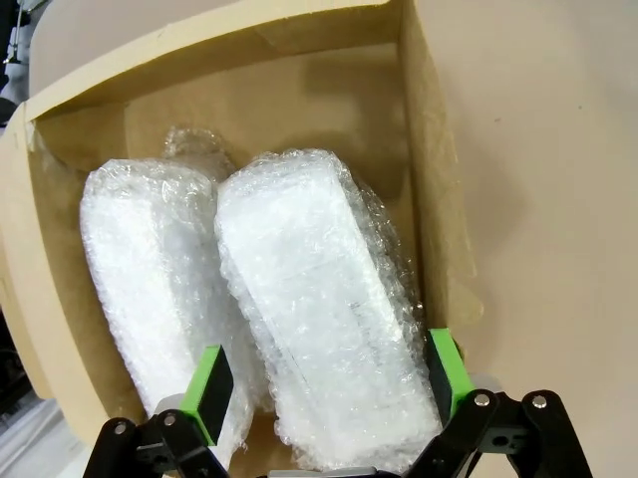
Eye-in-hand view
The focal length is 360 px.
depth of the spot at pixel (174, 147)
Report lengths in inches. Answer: 8.1 in.
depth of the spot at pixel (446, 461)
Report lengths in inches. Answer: 2.9 in.
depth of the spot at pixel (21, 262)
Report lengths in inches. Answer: 6.4 in.
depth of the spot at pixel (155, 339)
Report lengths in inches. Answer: 6.0 in.
